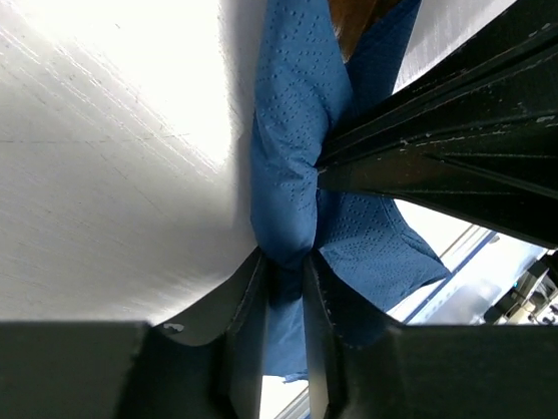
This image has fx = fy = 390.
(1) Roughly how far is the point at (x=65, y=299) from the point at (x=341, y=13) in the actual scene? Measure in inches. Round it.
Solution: About 4 in.
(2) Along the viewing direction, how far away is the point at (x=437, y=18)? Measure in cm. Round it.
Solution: 13 cm or so.
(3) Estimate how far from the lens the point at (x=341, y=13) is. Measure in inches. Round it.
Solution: It's 4 in away.
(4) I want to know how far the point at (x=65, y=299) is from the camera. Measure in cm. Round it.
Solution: Roughly 11 cm from the viewpoint.
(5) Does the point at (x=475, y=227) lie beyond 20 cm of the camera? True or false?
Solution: True.
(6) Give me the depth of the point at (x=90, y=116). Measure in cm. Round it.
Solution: Close to 8 cm.
